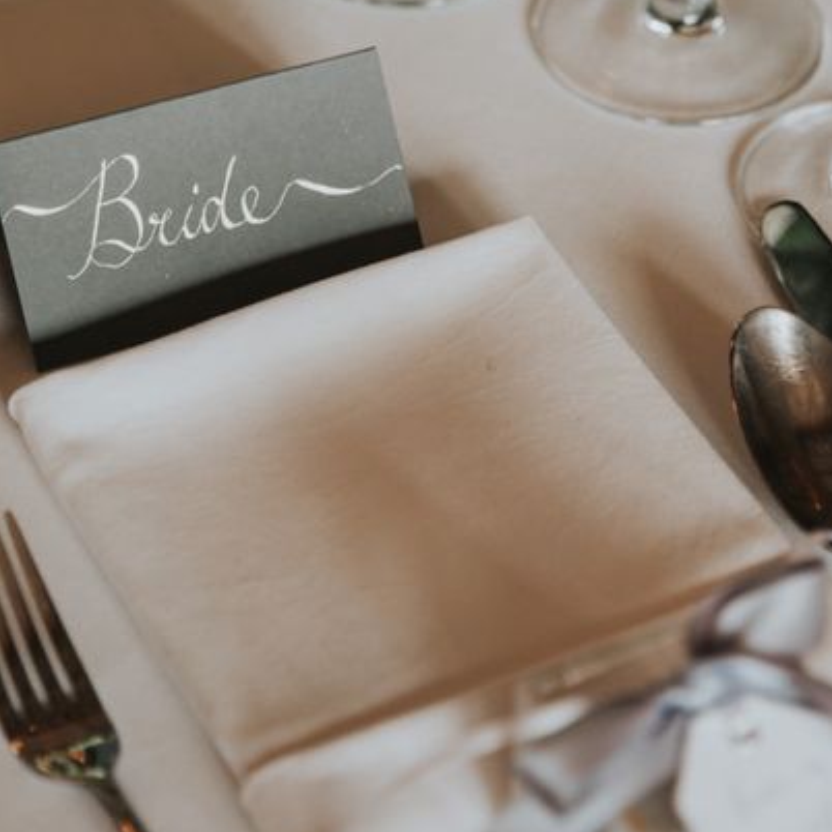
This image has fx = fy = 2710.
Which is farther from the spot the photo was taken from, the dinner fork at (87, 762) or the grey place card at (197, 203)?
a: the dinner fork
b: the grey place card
b
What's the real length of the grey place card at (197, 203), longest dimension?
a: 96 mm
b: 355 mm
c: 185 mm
a
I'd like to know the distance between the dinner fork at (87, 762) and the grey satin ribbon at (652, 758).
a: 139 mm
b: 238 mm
a
